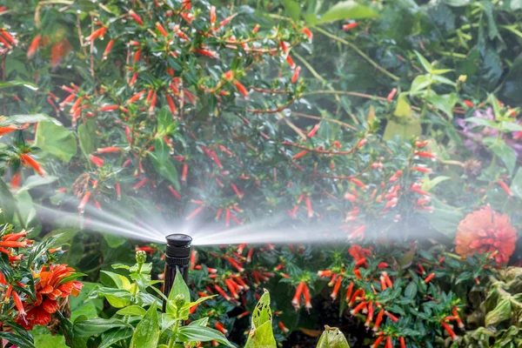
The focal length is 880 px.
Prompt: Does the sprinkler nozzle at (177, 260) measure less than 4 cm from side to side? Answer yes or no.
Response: yes

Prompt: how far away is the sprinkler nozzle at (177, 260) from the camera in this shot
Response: approx. 94 cm

